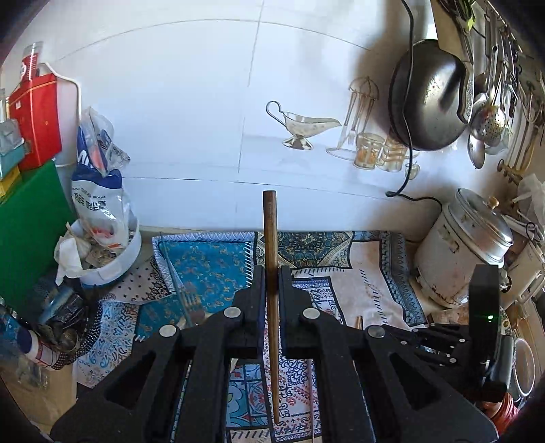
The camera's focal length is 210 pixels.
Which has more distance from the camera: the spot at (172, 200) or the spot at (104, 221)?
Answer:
the spot at (172, 200)
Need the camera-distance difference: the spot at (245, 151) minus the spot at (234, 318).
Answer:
27.8 centimeters
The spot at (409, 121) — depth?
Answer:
27.0 centimeters
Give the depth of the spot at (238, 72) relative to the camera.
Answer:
26.4 centimeters
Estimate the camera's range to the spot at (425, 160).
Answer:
38.5 centimeters
